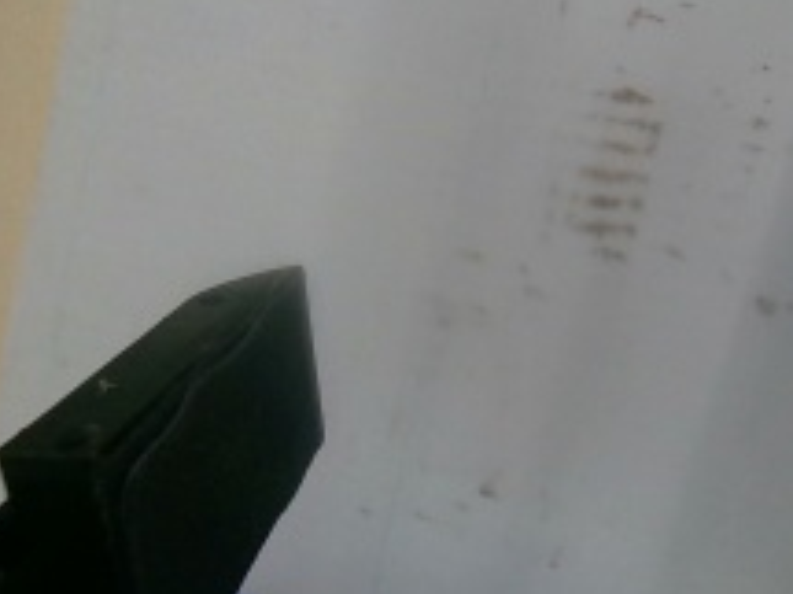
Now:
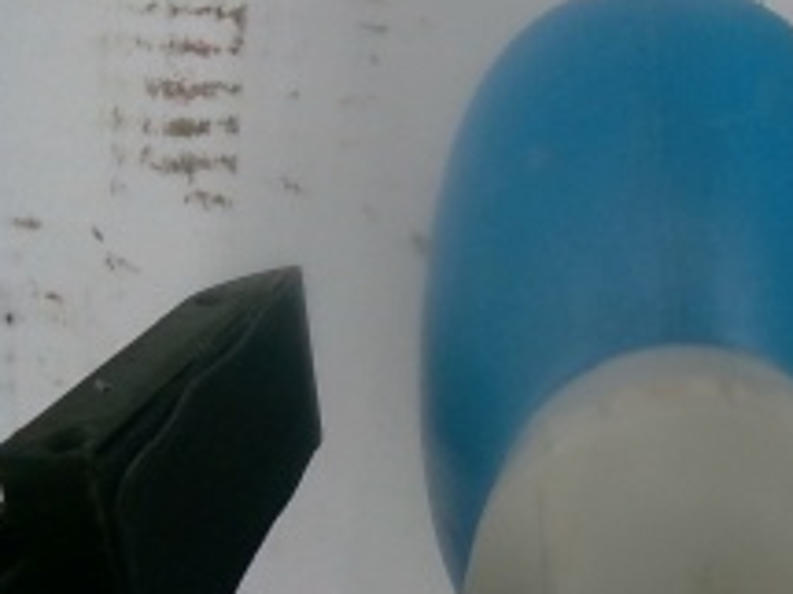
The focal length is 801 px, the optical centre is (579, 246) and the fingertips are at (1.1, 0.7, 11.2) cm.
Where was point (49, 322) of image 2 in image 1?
[474, 328]
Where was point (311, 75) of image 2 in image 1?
[701, 175]
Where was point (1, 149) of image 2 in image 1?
[467, 200]
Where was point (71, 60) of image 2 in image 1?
[529, 145]
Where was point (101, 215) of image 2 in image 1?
[528, 256]
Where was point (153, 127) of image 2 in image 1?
[579, 198]
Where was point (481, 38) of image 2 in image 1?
out of view
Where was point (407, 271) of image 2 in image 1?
[751, 323]
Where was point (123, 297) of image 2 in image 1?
[531, 316]
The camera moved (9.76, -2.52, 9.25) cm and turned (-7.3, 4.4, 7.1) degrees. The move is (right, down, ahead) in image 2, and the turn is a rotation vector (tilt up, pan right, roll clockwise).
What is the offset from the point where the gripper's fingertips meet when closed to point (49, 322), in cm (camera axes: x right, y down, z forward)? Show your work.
Same point in image 1: (474, 328)
Lens distortion: small
Without the rotation = (474, 328) rotated by (7.3, -4.4, -7.1) degrees = (416, 243)
Parallax in x = 416 - 49 = 367 px
Pixels from centre = 416 - 579 = -163 px
Depth = (focal length * move right - pixels from centre * move ahead) / parallax = (801 * 9.76 - (-163) * 9.25) / 367 = (7817.76 - (-1507.75)) / 367 = 9325.51 / 367 = 25.4 cm
Right of the camera: about -17.0 cm
Down from the camera: about 2.5 cm
From the fingertips = (right, down, depth) - fingertips = (-17.0, 2.5, 25.4) - (1.1, 0.7, 11.2) = (-18.1, 1.8, 14.2) cm
Between the fingers? no
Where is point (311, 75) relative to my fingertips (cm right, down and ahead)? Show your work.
Same point in image 1: (701, 175)
Lens distortion: small
Without the rotation = (701, 175) rotated by (7.3, -4.4, -7.1) degrees = (624, 61)
Parallax in x = 624 - 311 = 313 px
Pixels from centre = 624 - 579 = 45 px
Depth = (focal length * move right - pixels from centre * move ahead) / parallax = (801 * 9.76 - 45 * 9.25) / 313 = (7817.76 - 416.25) / 313 = 7401.51 / 313 = 23.6 cm
Right of the camera = (x - centre x) * depth / focal length = (311 - 579) * 23.6 / 801 = -7.9 cm
Down from the camera = (y - centre y) * depth / focal length = (75 - 246) * 23.6 / 801 = -5.0 cm
From the fingertips = (right, down, depth) - fingertips = (-7.9, -5.0, 23.6) - (1.1, 0.7, 11.2) = (-9.0, -5.7, 12.4) cm
Between the fingers? no
